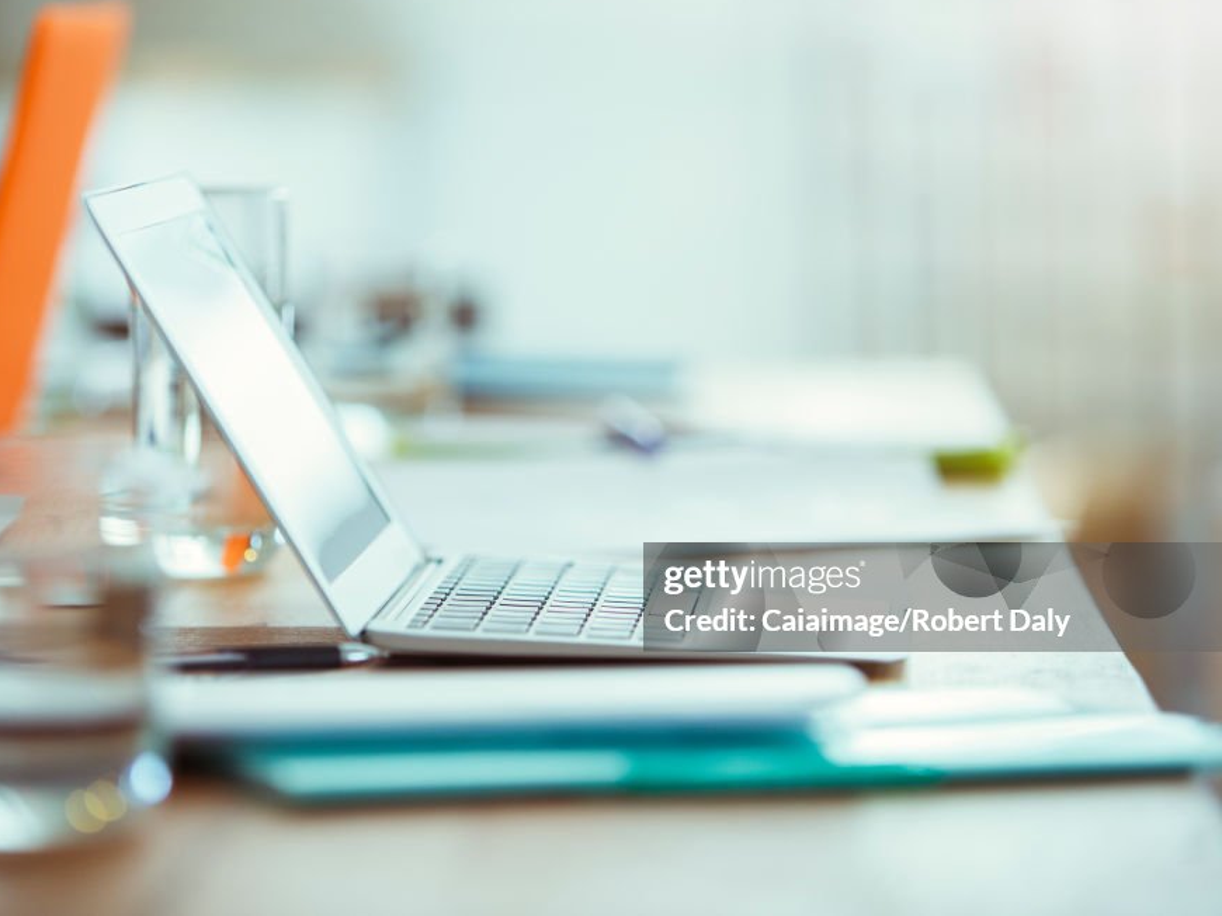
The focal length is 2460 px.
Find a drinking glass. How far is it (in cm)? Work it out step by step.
Location: (184, 437)
Endpoints: (169, 575), (245, 187)
Apparent size = √((245 − 169)² + (575 − 187)²) = 395 px
Real size ≈ 16.9 cm
Depth = focal length × real size ÷ apparent size = 2460 × 16.9 ÷ 395 = 105.3 cm
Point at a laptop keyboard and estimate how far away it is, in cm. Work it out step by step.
Location: (535, 602)
Endpoints: (426, 602), (641, 602)
Apparent size = 641 − 426 = 215 px
Real size ≈ 8.2 cm
Depth = focal length × real size ÷ apparent size = 2460 × 8.2 ÷ 215 = 93.8 cm
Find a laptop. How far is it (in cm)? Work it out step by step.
Location: (339, 482)
Endpoints: (86, 200), (885, 661)
Apparent size = √((885 − 86)² + (661 − 200)²) = 922 px
Real size ≈ 35.0 cm
Depth = focal length × real size ÷ apparent size = 2460 × 35.0 ÷ 922 = 93.4 cm
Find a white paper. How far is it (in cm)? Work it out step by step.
Location: (701, 499)
Endpoints: (391, 499), (1041, 505)
Apparent size = √((1041 − 391)² + (505 − 499)²) = 650 px
Real size ≈ 32.0 cm
Depth = focal length × real size ÷ apparent size = 2460 × 32.0 ÷ 650 = 121.1 cm
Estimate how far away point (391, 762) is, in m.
0.776
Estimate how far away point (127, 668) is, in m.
0.742
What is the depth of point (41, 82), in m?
1.245
